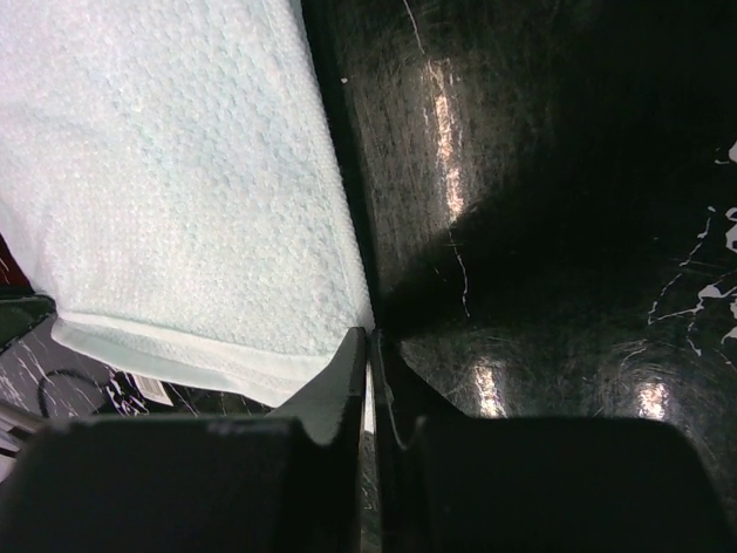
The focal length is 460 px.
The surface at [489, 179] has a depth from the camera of 10.9 cm.
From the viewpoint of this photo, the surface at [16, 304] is 25.6 cm away.
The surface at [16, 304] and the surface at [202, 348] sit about 13.1 cm from each other.
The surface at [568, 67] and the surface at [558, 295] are 5.3 cm apart.
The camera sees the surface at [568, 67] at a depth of 8.9 cm.
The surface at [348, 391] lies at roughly 9.3 cm from the camera.
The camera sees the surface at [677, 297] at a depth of 10.0 cm.
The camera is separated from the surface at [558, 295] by 11.5 cm.
